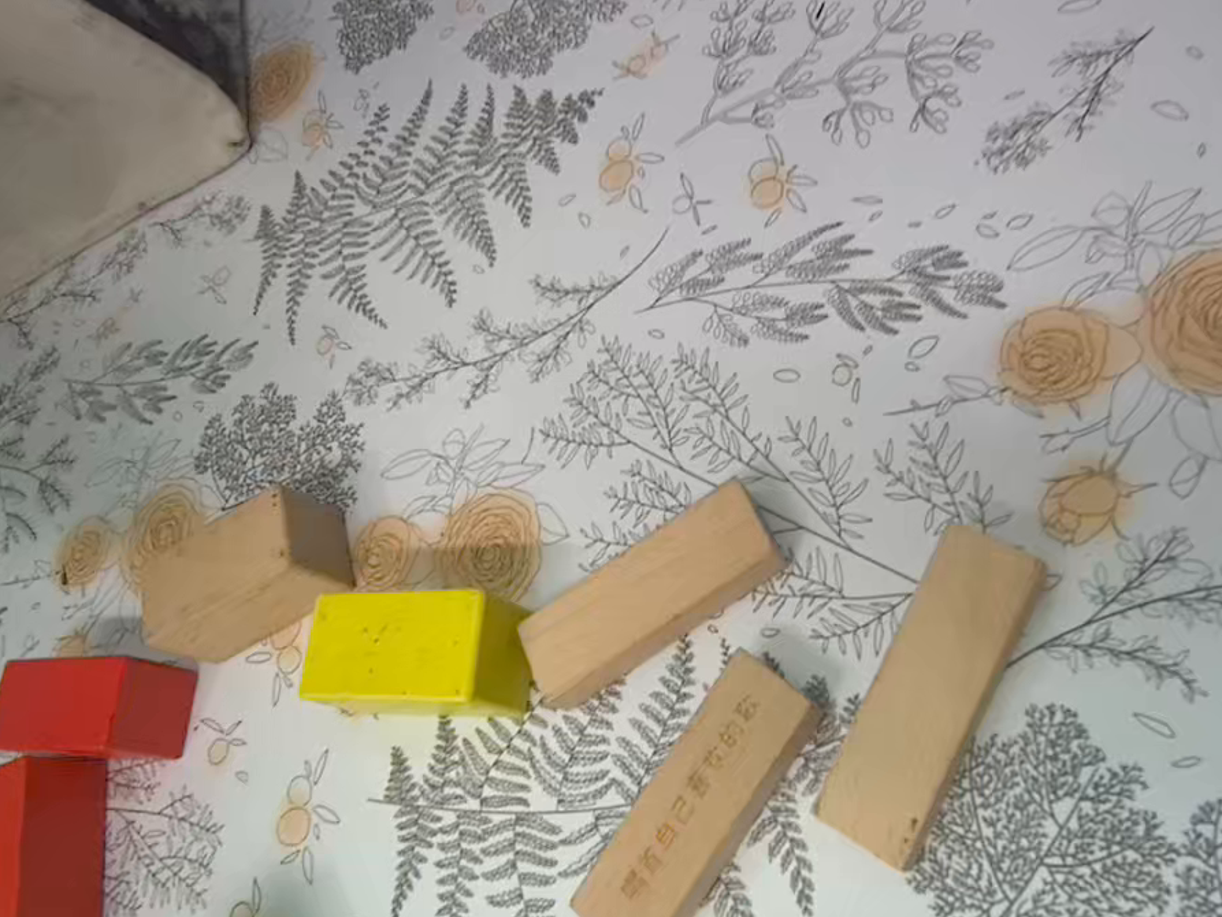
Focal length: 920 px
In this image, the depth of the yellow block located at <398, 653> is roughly 10.2 in.
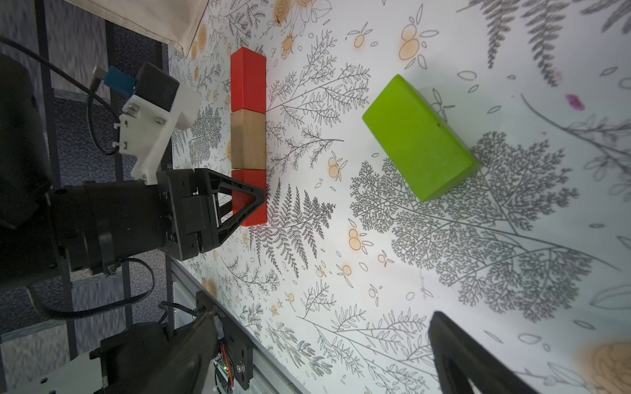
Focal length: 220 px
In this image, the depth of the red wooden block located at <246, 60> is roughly 9.3 in.
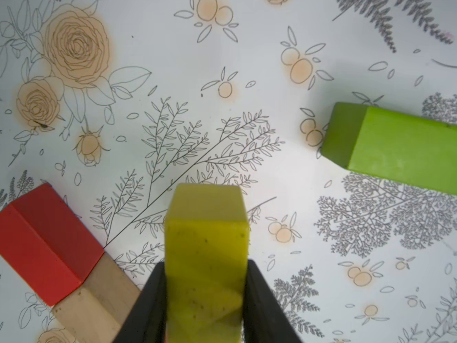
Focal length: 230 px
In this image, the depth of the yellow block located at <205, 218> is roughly 3.0 in.
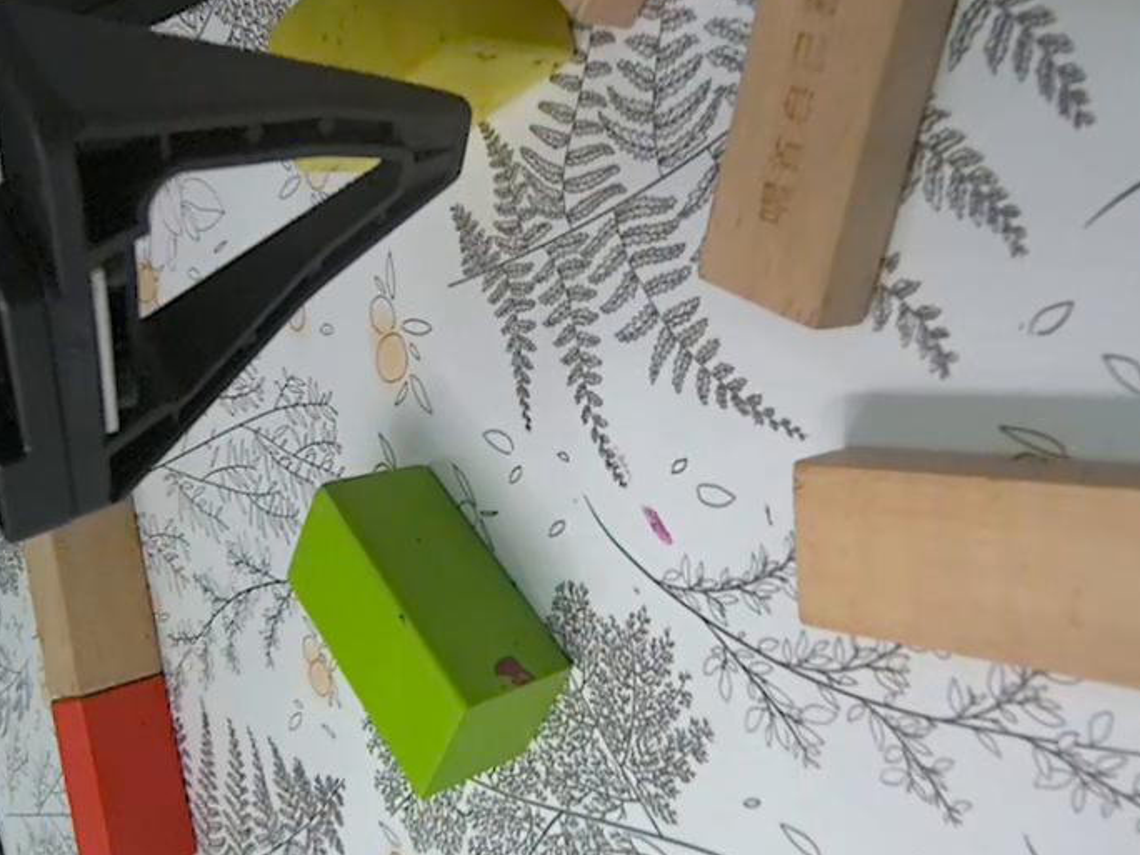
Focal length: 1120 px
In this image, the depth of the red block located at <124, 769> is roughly 14.8 in.
